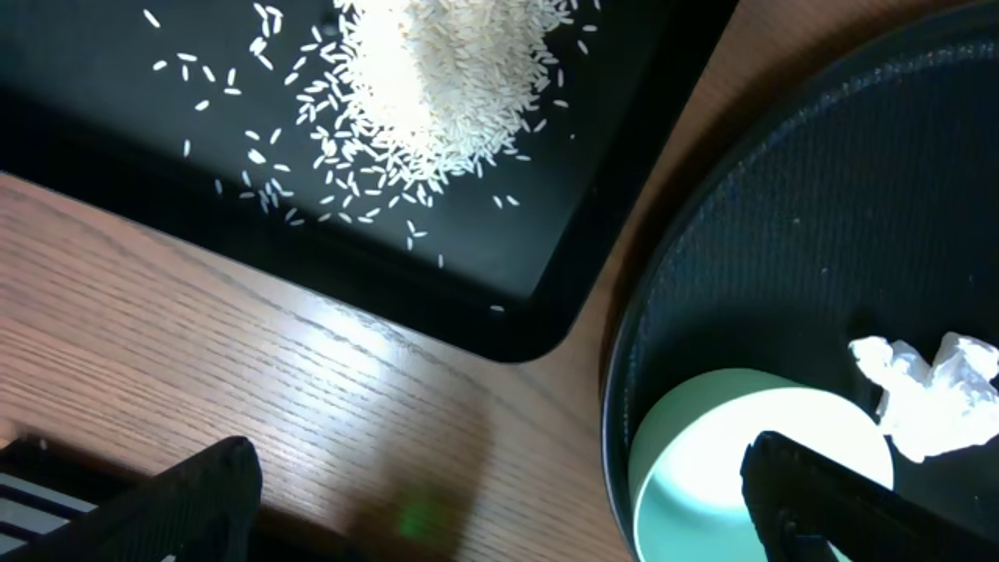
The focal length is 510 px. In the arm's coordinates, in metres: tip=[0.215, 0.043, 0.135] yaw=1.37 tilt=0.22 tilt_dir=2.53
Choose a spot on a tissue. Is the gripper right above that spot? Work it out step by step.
Tissue: at (938, 408)
Where the gripper would land: (474, 274)
Error right in the image ≈ 0.231 m
Error up in the image ≈ -0.067 m
Image right, in the arm's axes = (cos(yaw), sin(yaw)) = (cos(1.37), sin(1.37)) = (0.199, 0.980)
Image up, in the arm's axes = (-sin(yaw), cos(yaw)) = (-0.980, 0.199)
Move = error right × image right + error up × image up = 0.231 × (0.199, 0.980) + (-0.067) × (-0.980, 0.199) = (0.112, 0.213) m
Goal = tip + move = (0.215, 0.043) + (0.112, 0.213) = (0.327, 0.256) m
Distance to move = √(0.112² + 0.213²) = 0.241 m
Lined up (within 0.02 m)? 0.241 ≥ 0.02, so no
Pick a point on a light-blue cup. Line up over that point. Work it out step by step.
Light-blue cup: at (706, 537)
Where the gripper would land: (474, 274)
Error right in the image ≈ 0.116 m
Error up in the image ≈ -0.135 m
Image right, in the arm's axes = (cos(yaw), sin(yaw)) = (cos(1.37), sin(1.37)) = (0.199, 0.980)
Image up, in the arm's axes = (-sin(yaw), cos(yaw)) = (-0.980, 0.199)
Move = error right × image right + error up × image up = 0.116 × (0.199, 0.980) + (-0.135) × (-0.980, 0.199) = (0.155, 0.087) m
Goal = tip + move = (0.215, 0.043) + (0.155, 0.087) = (0.370, 0.130) m
Distance to move = √(0.155² + 0.087²) = 0.178 m
Lined up before the move (within 0.02 m)? 0.178 ≥ 0.02, so no
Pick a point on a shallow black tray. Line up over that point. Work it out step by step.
Shallow black tray: at (99, 117)
Where the gripper would land: (474, 274)
Error right in the image ≈ -0.153 m
Error up in the image ≈ 0.068 m
Image right, in the arm's axes = (cos(yaw), sin(yaw)) = (cos(1.37), sin(1.37)) = (0.199, 0.980)
Image up, in the arm's axes = (-sin(yaw), cos(yaw)) = (-0.980, 0.199)
Move = error right × image right + error up × image up = -0.153 × (0.199, 0.980) + 0.068 × (-0.980, 0.199) = (-0.097, -0.136) m
Goal = tip + move = (0.215, 0.043) + (-0.097, -0.136) = (0.118, -0.093) m
Distance to move = √((-0.097)² + (-0.136)²) = 0.167 m
Lined up before the move (within 0.02 m)? 0.167 ≥ 0.02, so no
